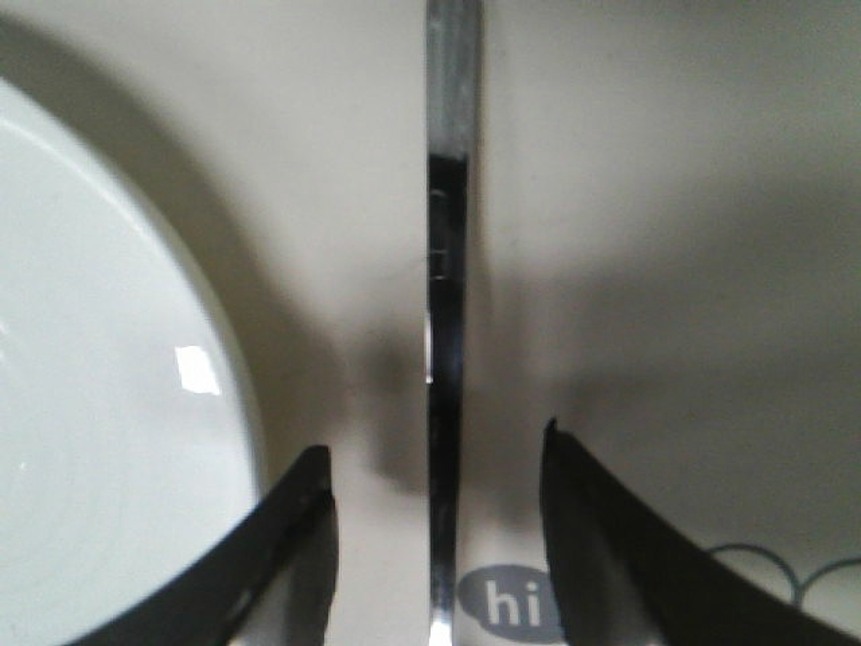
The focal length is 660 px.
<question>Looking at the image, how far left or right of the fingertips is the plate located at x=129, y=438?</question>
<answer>left by 0.070m</answer>
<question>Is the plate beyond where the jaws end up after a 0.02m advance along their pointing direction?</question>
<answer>yes</answer>
